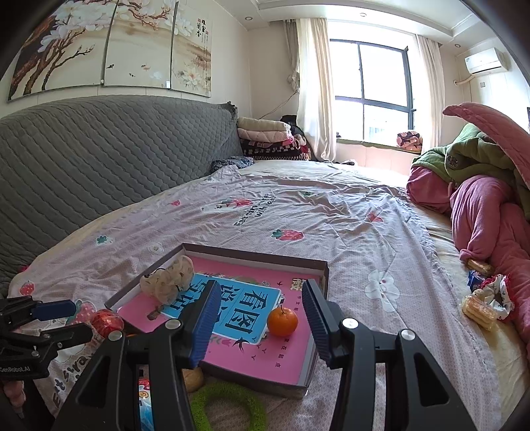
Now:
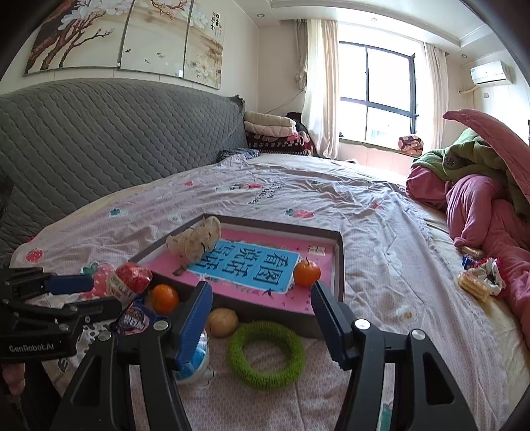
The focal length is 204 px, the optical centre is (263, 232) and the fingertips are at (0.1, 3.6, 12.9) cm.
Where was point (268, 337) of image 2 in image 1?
[230, 398]
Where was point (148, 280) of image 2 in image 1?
[120, 329]
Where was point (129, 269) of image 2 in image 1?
[101, 318]
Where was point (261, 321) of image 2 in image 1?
[224, 383]
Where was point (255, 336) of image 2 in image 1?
[218, 396]
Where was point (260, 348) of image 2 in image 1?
[224, 406]
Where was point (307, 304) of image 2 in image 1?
[279, 358]
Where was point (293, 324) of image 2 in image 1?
[259, 384]
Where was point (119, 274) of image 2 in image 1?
[93, 323]
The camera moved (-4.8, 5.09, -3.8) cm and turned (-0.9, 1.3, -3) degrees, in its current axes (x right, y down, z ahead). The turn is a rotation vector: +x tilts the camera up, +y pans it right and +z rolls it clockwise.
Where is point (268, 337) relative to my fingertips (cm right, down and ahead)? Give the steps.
Match in image 1: (230, 398)
Lens distortion: too large to triangulate
Depth ≈ 18.8 cm
Right of the camera ≈ 0.5 cm
Down from the camera ≈ 10.7 cm
Offset = (right, down, depth) − fingertips = (0.5, 10.7, 18.8) − (0.1, 3.6, 12.9) = (0.4, 7.1, 5.9) cm
Between the fingers? no
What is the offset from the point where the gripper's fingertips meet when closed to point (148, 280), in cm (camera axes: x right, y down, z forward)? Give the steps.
Match in image 1: (120, 329)
Lens distortion: too large to triangulate
Depth ≈ 23.3 cm
Right of the camera ≈ -15.1 cm
Down from the camera ≈ 6.4 cm
Offset = (right, down, depth) − fingertips = (-15.1, 6.4, 23.3) − (0.1, 3.6, 12.9) = (-15.2, 2.8, 10.4) cm
Between the fingers? no
